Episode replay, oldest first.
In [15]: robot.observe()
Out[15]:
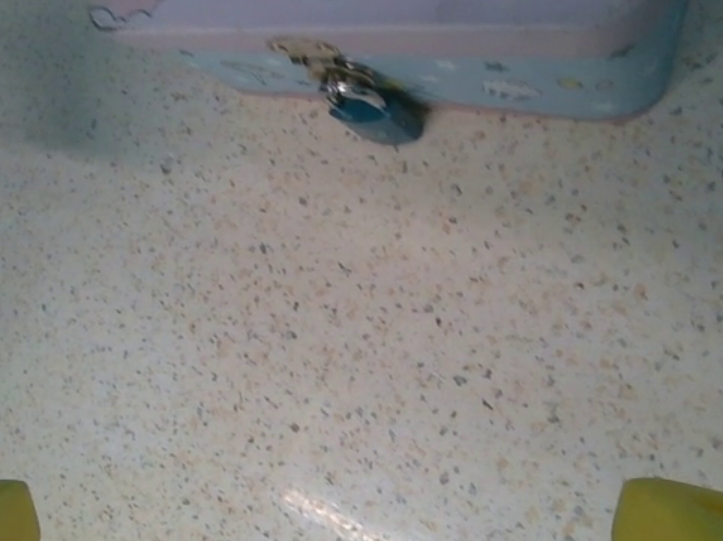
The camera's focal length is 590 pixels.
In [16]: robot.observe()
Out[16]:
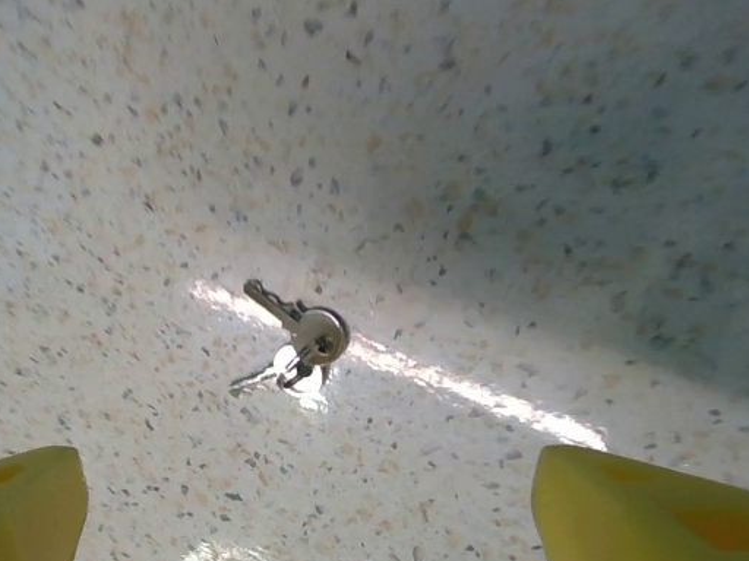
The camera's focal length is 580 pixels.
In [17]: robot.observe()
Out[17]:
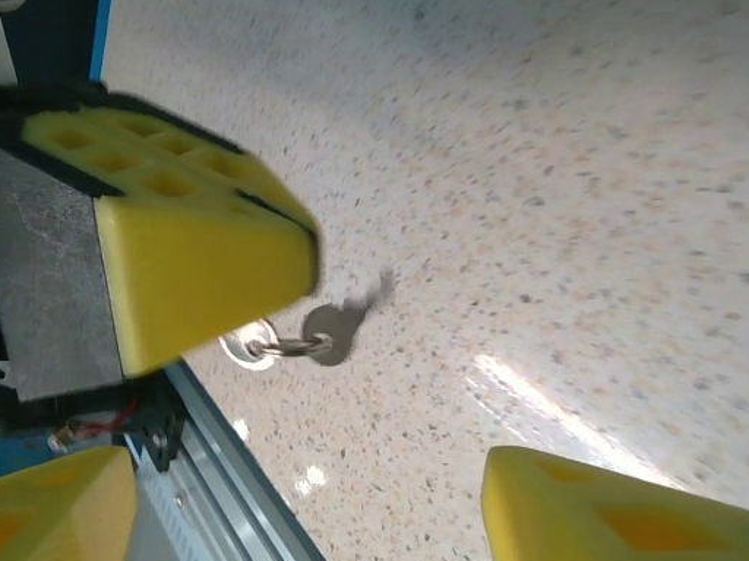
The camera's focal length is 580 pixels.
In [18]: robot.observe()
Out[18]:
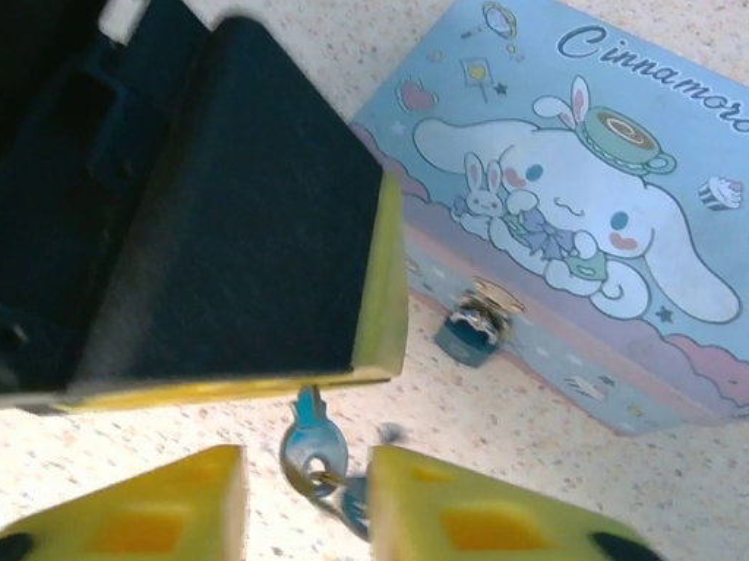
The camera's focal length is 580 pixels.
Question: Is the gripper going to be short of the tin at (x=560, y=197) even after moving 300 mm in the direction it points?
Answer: No.

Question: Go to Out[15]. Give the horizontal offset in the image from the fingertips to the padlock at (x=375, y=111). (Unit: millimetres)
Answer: 18 mm to the right.

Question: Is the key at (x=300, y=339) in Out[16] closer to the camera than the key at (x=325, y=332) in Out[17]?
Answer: Yes.

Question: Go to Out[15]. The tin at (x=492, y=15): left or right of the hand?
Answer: Right.

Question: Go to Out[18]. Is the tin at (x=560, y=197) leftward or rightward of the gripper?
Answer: Right.

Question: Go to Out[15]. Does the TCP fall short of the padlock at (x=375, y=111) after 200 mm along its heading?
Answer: No.

